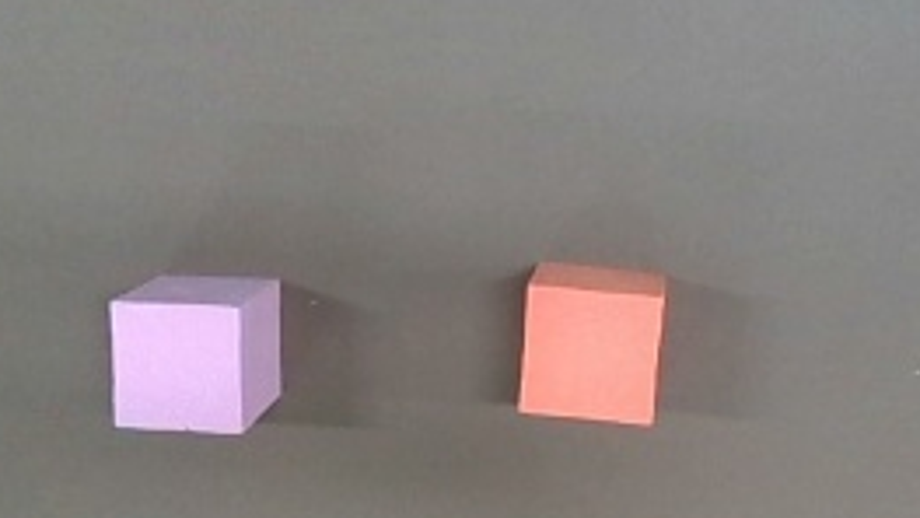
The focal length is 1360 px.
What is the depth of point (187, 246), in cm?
66.6
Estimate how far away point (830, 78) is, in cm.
63.7
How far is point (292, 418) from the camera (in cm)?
68.3
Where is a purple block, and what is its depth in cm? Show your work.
Pixel: (194, 341)
Endpoints: (113, 355), (278, 355)
Size in the image = 278 - 113 = 165 px
Actual size ≈ 7.4 cm
Depth = focal length * actual size / size in the image = 1360 * 7.4 / 165 = 61.0 cm
